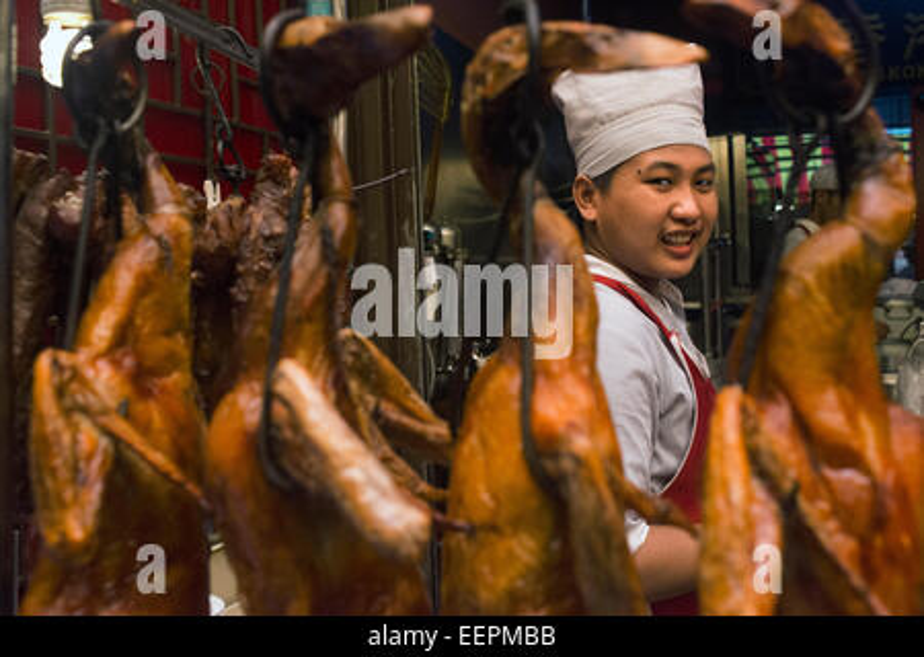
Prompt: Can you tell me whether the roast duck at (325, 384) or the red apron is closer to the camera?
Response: the roast duck

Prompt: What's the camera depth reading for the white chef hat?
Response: about 1.70 m

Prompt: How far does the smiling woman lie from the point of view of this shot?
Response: about 1.81 m

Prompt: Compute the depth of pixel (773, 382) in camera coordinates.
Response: about 1.16 m

